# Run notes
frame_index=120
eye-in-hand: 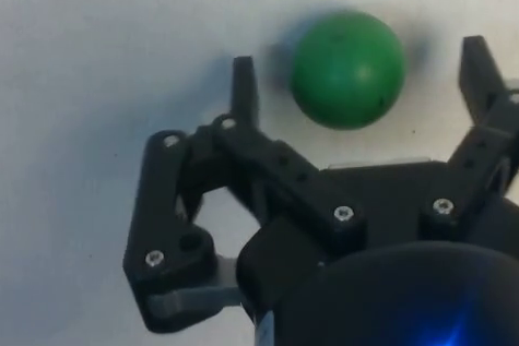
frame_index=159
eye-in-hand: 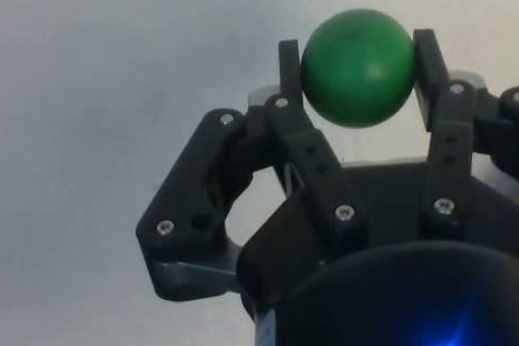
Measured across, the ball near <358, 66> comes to 1.4 inches.
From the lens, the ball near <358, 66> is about 7.8 inches away.
